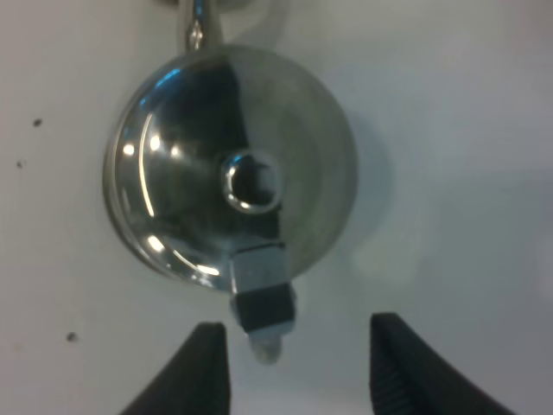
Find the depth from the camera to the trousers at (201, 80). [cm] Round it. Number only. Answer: no trousers visible
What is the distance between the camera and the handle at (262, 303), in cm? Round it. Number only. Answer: 16
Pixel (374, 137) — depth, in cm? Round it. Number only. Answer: 28
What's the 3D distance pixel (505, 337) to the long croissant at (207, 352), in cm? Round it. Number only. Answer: no long croissant in view
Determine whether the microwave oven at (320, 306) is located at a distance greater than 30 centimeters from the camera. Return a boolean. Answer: no microwave oven in this image
